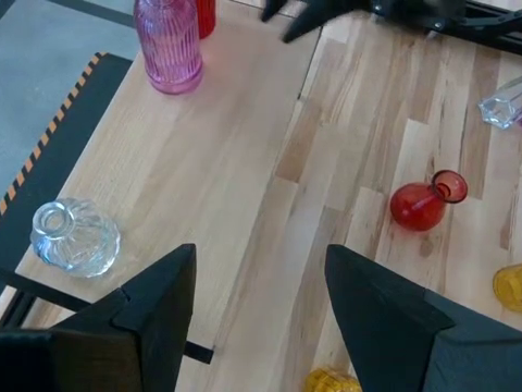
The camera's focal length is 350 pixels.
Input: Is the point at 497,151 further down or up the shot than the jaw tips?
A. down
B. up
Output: B
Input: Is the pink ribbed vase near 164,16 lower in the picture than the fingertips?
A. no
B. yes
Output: A
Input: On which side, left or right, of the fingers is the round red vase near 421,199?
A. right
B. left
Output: A
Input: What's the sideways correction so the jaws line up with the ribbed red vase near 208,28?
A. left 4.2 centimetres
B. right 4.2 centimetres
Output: A
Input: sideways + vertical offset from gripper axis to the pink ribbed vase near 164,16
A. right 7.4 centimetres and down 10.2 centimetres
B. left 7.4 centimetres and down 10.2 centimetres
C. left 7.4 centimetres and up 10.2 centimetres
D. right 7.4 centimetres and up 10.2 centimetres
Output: C
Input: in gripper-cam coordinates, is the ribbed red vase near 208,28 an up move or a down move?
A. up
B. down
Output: A
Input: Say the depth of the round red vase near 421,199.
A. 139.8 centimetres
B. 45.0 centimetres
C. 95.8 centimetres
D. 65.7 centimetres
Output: B
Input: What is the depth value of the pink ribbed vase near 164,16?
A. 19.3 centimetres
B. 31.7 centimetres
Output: B
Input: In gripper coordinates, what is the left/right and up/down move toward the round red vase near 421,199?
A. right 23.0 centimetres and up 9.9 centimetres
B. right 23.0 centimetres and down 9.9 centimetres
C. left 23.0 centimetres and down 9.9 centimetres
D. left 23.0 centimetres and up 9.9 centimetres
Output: B
